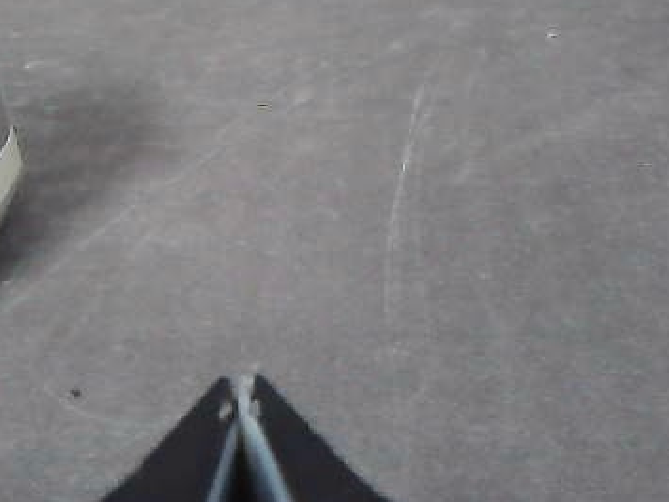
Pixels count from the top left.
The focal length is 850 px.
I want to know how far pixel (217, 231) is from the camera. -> ~39.8 cm
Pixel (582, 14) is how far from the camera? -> ~60.1 cm
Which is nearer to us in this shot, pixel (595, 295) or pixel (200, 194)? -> pixel (595, 295)
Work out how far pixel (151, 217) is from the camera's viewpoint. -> ~41.0 cm
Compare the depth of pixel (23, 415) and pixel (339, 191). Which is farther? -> pixel (339, 191)
